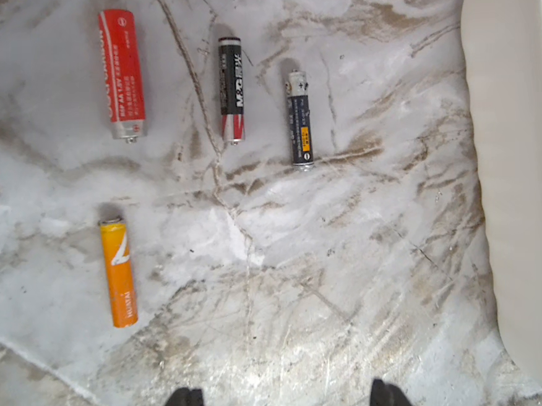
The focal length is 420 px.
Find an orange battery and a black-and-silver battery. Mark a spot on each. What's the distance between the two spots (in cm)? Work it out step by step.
Orange battery: at (113, 229), depth ≈ 17.4 cm
Black-and-silver battery: at (294, 83), depth ≈ 18.9 cm
Offset across the image ≈ 9.7 cm
Depth offset = 18.9 - 17.4 = 1.5 cm
Total distance = √(offset across the image² + depth offset²) = √(9.7² + 1.5²) = 9.8 cm
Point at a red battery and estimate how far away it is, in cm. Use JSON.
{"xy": [117, 26], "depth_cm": 16.4}
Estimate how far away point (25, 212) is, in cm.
17.2
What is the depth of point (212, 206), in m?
0.19
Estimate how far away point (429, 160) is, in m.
0.22
